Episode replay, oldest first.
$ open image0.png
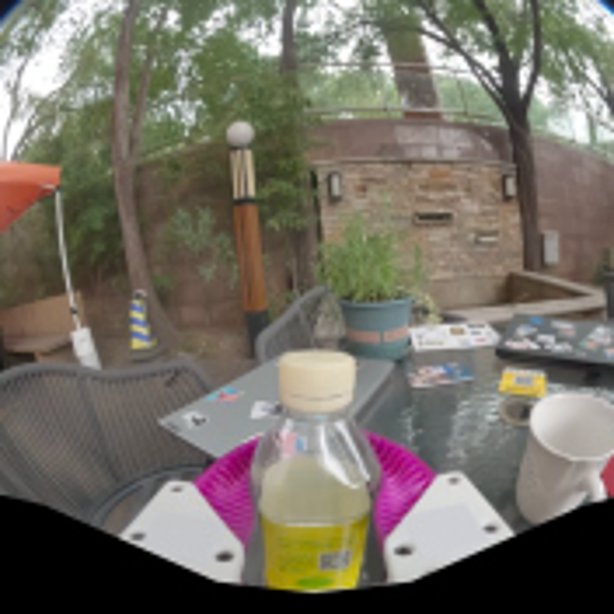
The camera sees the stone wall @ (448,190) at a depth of 312 cm.
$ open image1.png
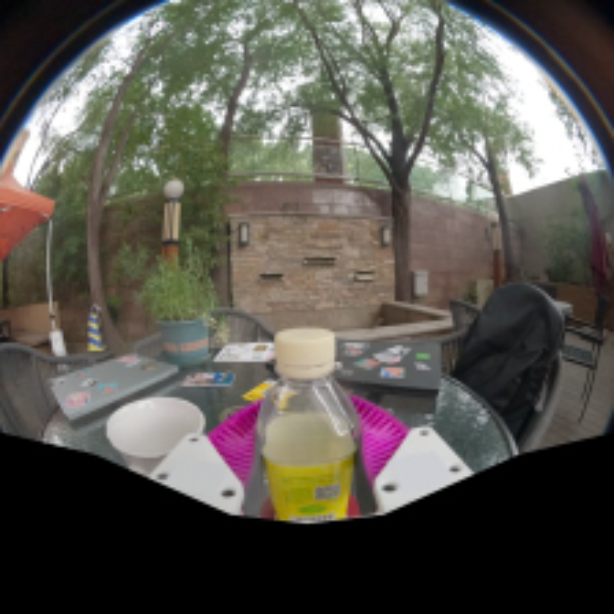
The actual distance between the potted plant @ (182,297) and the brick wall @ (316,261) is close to 308 cm.
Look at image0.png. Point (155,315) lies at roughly 276 cm from the camera.
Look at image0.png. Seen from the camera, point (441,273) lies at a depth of 334 cm.
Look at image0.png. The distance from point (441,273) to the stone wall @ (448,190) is 101 cm.
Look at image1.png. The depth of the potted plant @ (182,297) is 56 cm.
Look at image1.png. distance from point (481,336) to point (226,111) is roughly 396 cm
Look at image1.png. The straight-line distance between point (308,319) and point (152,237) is 251 cm.
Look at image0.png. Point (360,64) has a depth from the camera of 282 cm.
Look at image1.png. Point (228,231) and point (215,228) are 52 cm apart.
